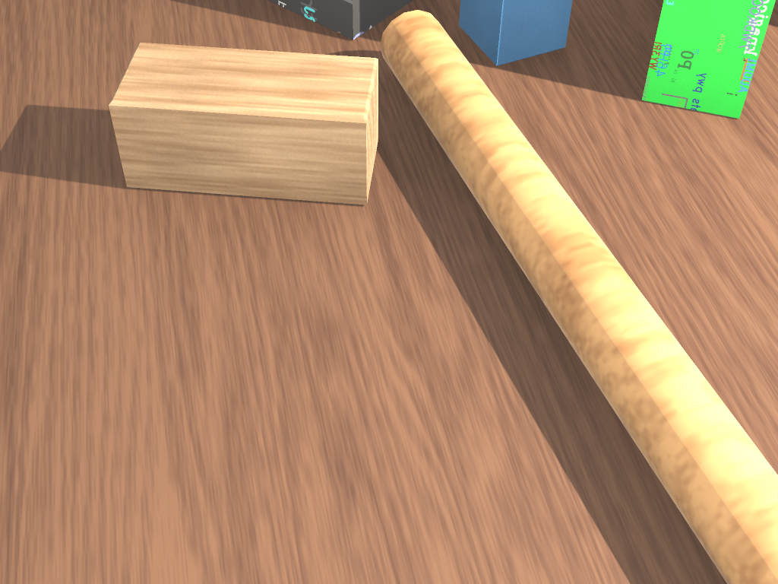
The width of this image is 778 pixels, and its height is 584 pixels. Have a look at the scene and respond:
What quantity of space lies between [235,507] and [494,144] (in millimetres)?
143

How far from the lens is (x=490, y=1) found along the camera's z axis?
401 millimetres

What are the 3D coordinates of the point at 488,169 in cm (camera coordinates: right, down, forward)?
(3.2, -3.9, 33.6)

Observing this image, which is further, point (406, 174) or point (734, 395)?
point (406, 174)

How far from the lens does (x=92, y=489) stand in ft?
0.91

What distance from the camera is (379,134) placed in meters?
0.38

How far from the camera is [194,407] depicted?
11.68 inches

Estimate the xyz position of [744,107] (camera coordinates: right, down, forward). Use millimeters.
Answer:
(134, -69, 397)

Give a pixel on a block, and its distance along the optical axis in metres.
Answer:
(248, 122), 0.335 metres

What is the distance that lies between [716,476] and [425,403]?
0.08 metres

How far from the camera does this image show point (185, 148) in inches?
13.60

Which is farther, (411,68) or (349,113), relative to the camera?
(411,68)

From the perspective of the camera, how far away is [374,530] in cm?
27.0

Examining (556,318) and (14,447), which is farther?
(556,318)

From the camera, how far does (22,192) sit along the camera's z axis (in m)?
0.36

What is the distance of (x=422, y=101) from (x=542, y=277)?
9.4 cm

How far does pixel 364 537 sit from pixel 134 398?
0.260ft

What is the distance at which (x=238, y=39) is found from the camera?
1.397 feet
